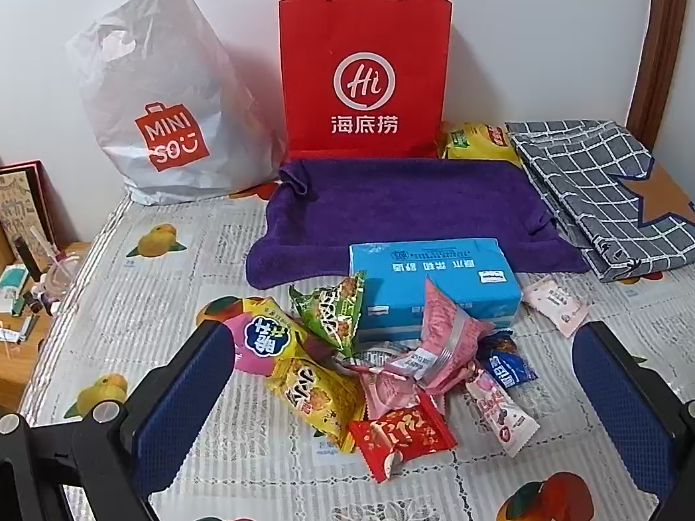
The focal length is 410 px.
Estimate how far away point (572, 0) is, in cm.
62.1
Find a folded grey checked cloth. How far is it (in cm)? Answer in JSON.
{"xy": [611, 192], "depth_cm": 57.9}
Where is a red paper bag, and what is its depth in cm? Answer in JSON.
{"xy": [364, 79], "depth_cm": 53.3}
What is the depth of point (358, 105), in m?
0.55
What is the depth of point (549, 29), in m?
0.65
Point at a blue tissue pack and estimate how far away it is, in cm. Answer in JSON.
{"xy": [392, 291], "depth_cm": 35.1}
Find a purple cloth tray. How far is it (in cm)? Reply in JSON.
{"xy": [412, 212], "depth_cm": 54.5}
